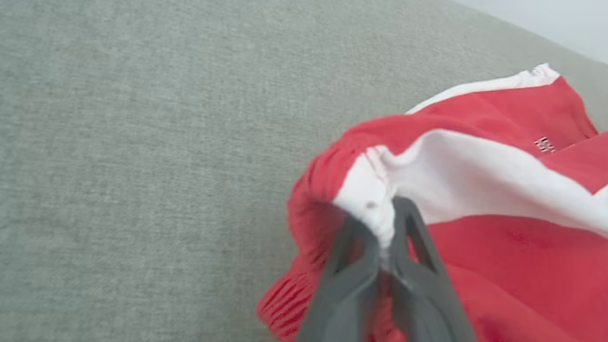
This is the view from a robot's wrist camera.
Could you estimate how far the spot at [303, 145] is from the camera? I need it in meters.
0.188 meters
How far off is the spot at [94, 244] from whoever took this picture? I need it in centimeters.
13.9 centimeters
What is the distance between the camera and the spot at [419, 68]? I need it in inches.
10.3 inches
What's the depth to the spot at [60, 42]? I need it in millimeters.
176 millimeters
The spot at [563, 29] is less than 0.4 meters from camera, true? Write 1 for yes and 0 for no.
0
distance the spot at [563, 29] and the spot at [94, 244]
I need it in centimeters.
69.0 centimeters
